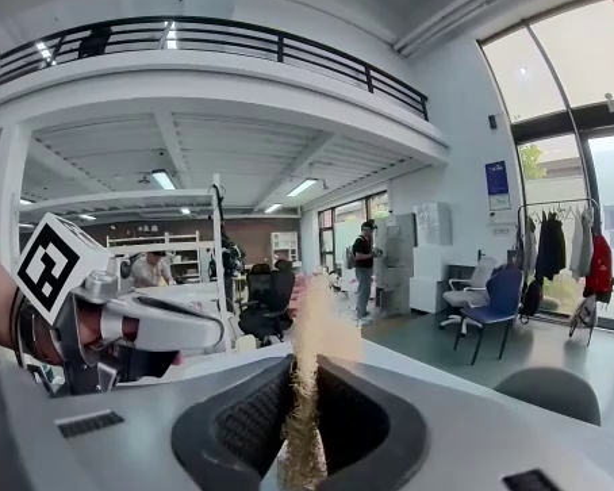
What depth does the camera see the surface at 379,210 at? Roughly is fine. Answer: Around 180 inches.
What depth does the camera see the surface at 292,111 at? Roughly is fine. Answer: Around 69 inches.
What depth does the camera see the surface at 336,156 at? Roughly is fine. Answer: Around 132 inches.
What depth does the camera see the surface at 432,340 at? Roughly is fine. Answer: Around 77 inches.
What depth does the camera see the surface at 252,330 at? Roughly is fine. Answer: Around 83 inches.
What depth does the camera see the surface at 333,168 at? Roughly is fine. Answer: Around 151 inches.
